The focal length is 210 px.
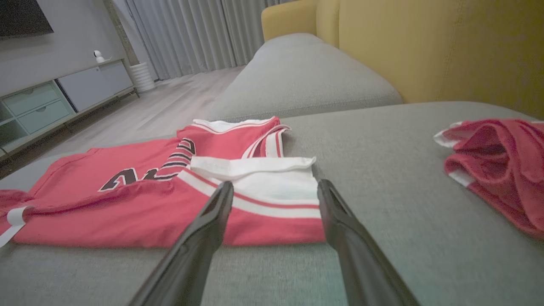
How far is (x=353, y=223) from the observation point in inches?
3.03

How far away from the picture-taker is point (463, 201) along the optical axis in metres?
0.174

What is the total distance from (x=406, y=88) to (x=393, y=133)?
0.370 meters

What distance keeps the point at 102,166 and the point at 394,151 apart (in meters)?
0.424

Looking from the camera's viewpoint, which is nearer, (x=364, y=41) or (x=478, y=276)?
(x=478, y=276)

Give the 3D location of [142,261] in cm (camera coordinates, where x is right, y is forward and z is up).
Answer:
(-11.1, 17.7, -7.8)

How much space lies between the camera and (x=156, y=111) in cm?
200.6

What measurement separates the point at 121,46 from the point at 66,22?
0.723m

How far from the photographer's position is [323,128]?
1.063 feet

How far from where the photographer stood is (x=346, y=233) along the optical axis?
75mm

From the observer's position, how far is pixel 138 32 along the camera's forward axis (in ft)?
10.375

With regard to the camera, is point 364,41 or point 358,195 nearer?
point 358,195

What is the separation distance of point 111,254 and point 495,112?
540 mm

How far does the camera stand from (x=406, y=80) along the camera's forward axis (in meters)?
0.547

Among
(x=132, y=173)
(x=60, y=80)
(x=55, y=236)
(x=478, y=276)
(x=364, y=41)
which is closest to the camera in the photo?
(x=478, y=276)

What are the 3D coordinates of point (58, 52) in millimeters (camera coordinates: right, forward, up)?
(-2127, 1961, 1179)

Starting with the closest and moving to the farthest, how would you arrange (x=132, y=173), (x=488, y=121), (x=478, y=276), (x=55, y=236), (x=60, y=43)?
(x=478, y=276), (x=488, y=121), (x=55, y=236), (x=132, y=173), (x=60, y=43)

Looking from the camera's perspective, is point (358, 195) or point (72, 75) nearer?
point (358, 195)

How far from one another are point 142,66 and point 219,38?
1.187m

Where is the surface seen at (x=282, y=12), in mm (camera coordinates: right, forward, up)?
(106, 2223, 1706)

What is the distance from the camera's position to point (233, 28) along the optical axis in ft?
10.124

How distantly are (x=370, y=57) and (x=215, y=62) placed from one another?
3175 millimetres

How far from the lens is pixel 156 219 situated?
0.188 meters
